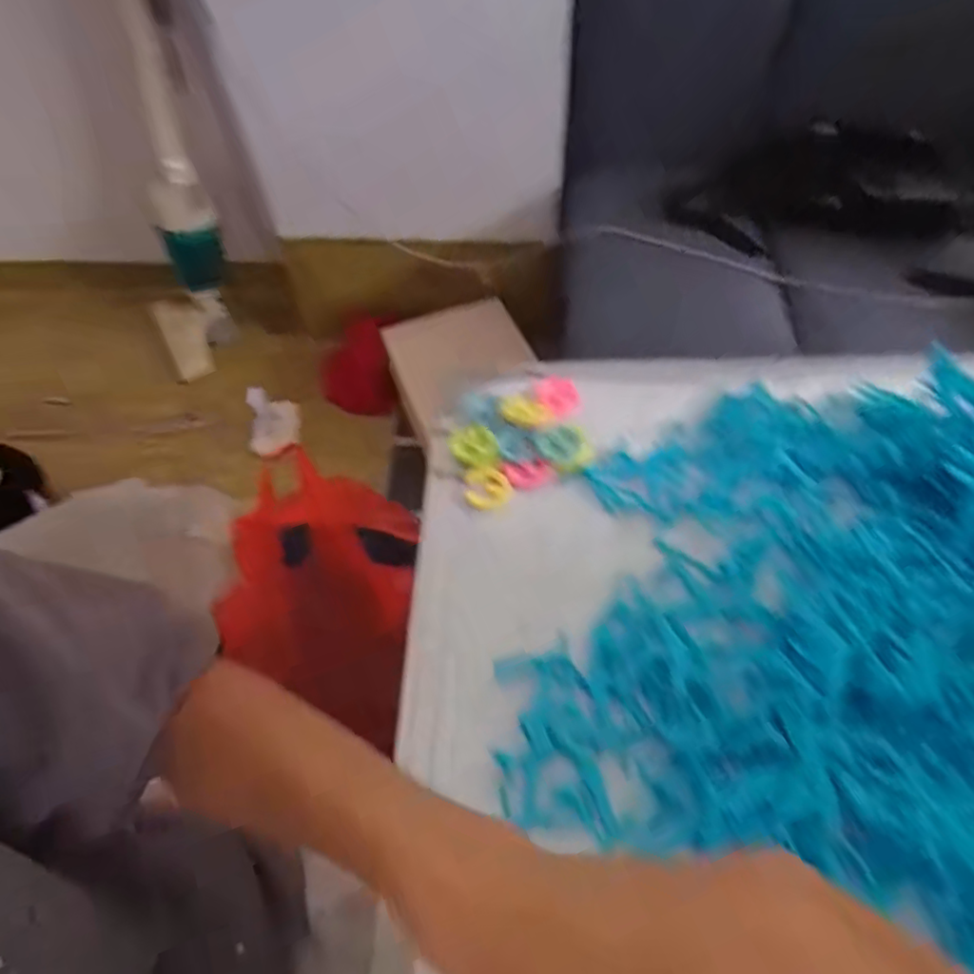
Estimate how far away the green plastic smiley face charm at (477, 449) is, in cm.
42.1
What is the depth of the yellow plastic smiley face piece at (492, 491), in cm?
40.7
